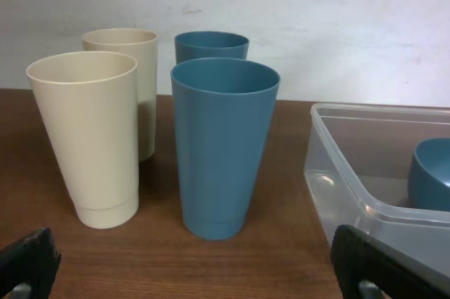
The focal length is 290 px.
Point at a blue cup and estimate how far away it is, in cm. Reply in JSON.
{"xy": [235, 122], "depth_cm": 21.3}
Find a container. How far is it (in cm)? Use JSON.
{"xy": [367, 136], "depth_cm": 36.4}
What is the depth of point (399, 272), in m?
0.065
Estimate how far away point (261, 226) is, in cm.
31.5
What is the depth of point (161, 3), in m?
0.536
